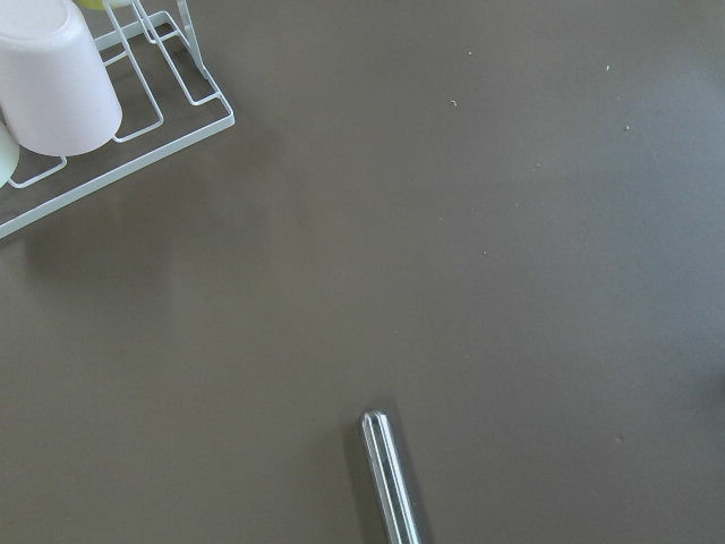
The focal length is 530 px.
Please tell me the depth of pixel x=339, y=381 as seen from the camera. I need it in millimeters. 420 millimetres
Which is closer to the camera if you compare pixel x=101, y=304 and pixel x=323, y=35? pixel x=101, y=304
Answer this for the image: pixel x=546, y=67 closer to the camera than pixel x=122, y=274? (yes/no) no
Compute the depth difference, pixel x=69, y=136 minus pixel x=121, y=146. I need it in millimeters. -95 millimetres
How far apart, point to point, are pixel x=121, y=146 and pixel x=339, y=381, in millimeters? 275 millimetres
